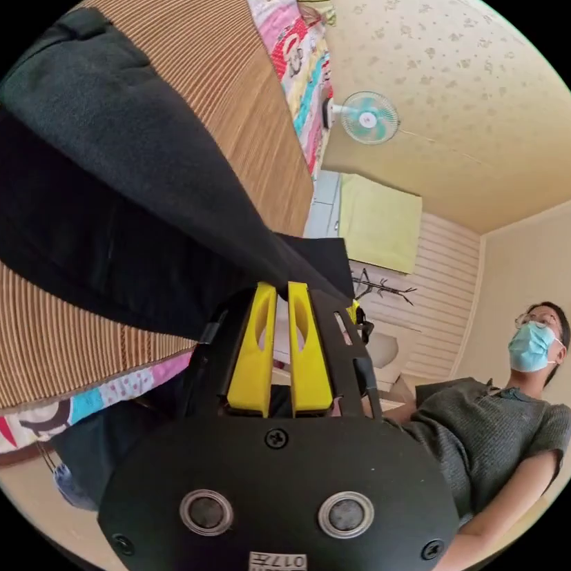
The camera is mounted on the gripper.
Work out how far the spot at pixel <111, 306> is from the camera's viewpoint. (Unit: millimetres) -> Somewhere near 196 millimetres.
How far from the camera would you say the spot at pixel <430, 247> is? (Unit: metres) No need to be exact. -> The spot at pixel <430, 247> sits about 1.90 metres away.
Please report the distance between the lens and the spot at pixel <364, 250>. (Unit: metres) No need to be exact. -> Approximately 1.82 metres.
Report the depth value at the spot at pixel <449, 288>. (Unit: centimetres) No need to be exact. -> Close to 187 centimetres.
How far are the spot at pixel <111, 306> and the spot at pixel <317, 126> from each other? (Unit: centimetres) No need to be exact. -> Around 112 centimetres, point to point.
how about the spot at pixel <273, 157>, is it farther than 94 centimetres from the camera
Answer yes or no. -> No.
